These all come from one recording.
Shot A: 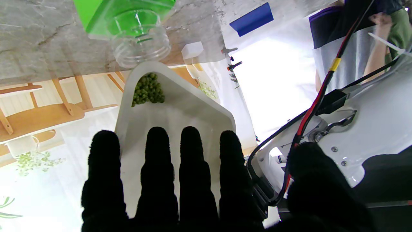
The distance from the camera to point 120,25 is 13 cm.
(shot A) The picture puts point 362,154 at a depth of 21 cm.
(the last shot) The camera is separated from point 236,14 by 47 cm.
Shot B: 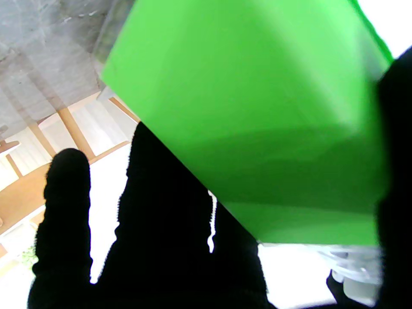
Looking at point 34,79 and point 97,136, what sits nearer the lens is point 34,79.
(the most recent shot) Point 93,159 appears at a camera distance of 40 cm.
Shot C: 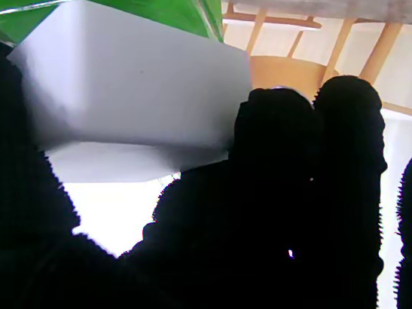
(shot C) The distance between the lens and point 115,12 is 9 cm.
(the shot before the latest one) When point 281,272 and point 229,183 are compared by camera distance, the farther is point 281,272.
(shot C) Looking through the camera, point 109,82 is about 8 cm away.
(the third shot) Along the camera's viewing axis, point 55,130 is 8 cm out.
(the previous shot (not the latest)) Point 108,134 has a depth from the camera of 42 cm.
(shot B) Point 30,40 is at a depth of 16 cm.
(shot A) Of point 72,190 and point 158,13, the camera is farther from point 72,190.
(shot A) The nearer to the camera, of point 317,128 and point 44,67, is point 317,128.
